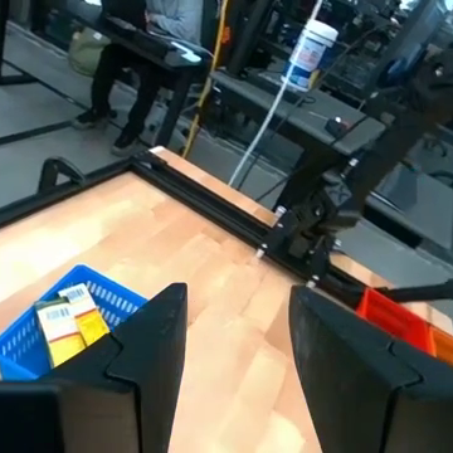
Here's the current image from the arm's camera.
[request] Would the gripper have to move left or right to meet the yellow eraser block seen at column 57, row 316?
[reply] left
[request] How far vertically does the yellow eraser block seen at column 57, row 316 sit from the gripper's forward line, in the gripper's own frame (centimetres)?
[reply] down: 16.5
